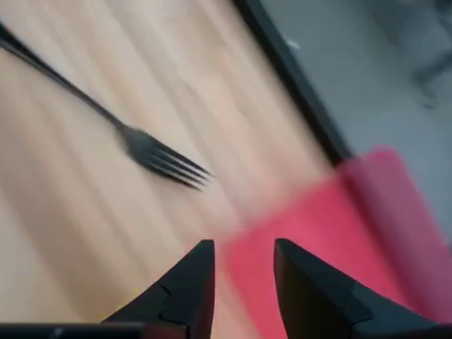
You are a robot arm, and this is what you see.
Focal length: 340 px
(1) Along the approach direction, how far must the gripper still advance to reach the dark fork in centimetres? Round it.
Solution: 16
(2) What's the sideways correction so the jaws line up with the dark fork in centimetres? Round it. Positive means left.
Solution: 6
